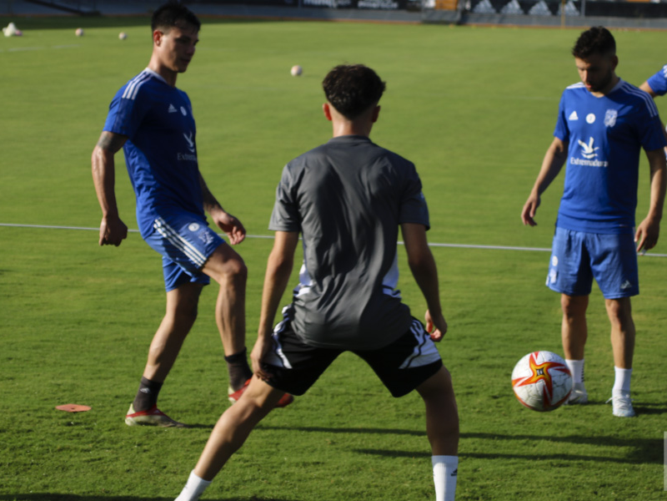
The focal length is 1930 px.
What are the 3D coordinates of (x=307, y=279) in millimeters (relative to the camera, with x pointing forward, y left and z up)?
(8415, 114, -125)

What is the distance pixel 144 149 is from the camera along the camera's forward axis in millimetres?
11402

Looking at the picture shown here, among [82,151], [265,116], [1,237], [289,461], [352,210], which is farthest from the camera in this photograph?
[265,116]

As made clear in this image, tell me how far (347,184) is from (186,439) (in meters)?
3.63

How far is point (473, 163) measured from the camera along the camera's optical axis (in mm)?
31477

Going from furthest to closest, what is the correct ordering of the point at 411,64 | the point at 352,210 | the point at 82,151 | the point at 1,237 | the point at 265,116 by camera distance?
1. the point at 411,64
2. the point at 265,116
3. the point at 82,151
4. the point at 1,237
5. the point at 352,210

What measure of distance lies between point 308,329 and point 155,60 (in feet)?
12.2

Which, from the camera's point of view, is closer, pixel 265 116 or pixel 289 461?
pixel 289 461

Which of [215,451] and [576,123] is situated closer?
[215,451]

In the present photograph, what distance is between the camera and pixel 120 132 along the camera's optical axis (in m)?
11.1

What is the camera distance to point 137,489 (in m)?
9.93

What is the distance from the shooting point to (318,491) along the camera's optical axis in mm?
9977

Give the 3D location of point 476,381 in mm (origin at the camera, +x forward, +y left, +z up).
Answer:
(13348, -988, -902)

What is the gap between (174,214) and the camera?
37.2 ft

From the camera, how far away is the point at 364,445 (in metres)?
11.2

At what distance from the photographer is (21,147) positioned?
104ft

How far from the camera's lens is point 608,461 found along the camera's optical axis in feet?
35.8

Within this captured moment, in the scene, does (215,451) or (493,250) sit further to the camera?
(493,250)

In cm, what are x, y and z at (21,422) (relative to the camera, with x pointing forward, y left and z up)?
(1155, 186, -102)

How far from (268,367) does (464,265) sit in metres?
11.3

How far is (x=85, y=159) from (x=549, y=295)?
14004 millimetres

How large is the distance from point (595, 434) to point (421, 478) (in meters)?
1.69

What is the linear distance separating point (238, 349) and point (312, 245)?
346 centimetres
